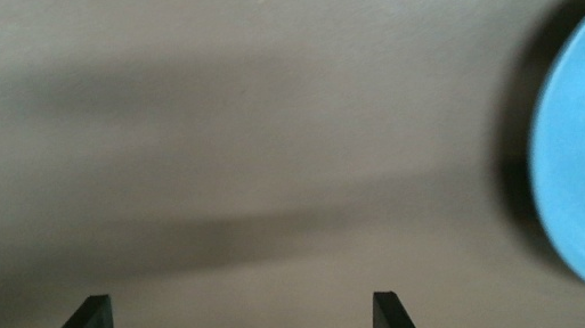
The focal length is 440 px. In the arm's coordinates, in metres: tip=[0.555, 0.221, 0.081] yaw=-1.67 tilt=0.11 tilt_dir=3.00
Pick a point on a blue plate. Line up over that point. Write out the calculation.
Blue plate: pixel (583, 154)
Where the gripper would land: (252, 210)
Gap right in the picture ≈ 0.180 m
Gap up in the picture ≈ 0.031 m
Picture right, in the arm's axes = (cos(yaw), sin(yaw)) = (cos(-1.67), sin(-1.67)) = (-0.099, -0.995)
Picture up, in the arm's axes = (-sin(yaw), cos(yaw)) = (0.995, -0.099)
Move = gap right * picture right + gap up * picture up = 0.180 * (-0.099, -0.995) + 0.031 * (0.995, -0.099) = (0.013, -0.182) m
New position = tip + move = (0.555, 0.221) + (0.013, -0.182) = (0.568, 0.039) m
Length of the move = sqrt(0.013^2 + (-0.182)^2) = 0.182 m
Lined up already (within 0.02 m)? 0.182 >= 0.02, so no
